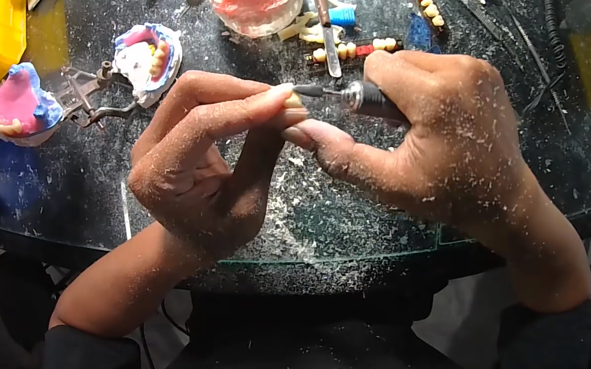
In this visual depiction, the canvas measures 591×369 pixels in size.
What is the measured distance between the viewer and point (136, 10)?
23.1 cm

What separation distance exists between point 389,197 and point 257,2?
0.155 metres

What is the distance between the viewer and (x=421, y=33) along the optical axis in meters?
0.222

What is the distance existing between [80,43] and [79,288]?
249 millimetres

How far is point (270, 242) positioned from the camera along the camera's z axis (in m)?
0.252

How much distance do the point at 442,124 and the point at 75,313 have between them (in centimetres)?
31.2

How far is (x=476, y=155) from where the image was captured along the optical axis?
0.398 feet

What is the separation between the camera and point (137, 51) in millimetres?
221

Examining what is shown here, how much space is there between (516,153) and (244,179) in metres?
0.144

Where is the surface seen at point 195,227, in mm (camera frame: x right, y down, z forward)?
(-49, 23, 146)

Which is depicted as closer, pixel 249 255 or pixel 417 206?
pixel 417 206

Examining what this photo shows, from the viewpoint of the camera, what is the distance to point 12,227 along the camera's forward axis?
27.4 cm

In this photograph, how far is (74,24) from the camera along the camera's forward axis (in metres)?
0.235

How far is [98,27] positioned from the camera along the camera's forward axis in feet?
0.770

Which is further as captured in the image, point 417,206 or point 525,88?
point 525,88

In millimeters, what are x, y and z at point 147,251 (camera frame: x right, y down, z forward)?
(-100, 49, 191)

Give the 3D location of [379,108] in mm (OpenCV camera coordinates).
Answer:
(41, -36, 140)

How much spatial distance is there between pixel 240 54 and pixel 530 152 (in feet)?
0.937

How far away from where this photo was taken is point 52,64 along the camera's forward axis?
0.241 metres

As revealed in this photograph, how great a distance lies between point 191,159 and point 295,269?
16.0 centimetres
